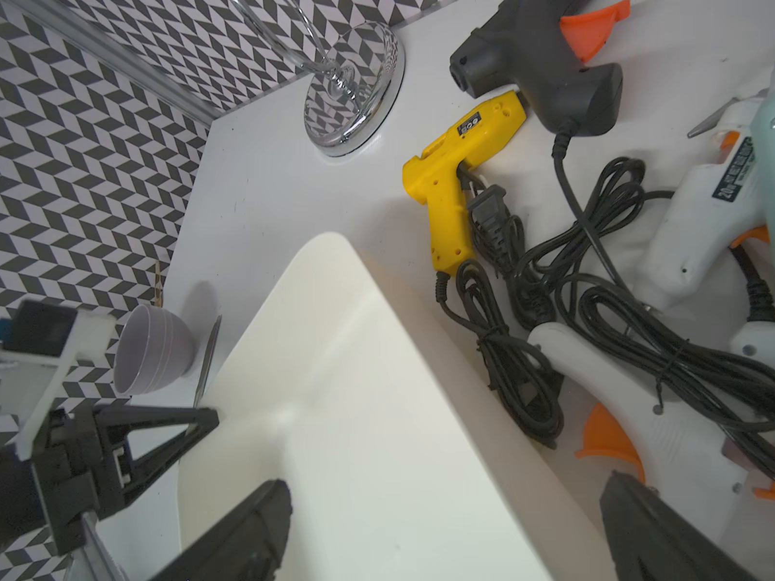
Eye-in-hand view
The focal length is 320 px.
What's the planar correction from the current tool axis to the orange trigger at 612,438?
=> You'd move 3.9 inches right and 2.1 inches down.
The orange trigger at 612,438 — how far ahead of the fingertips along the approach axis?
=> 2.6 inches.
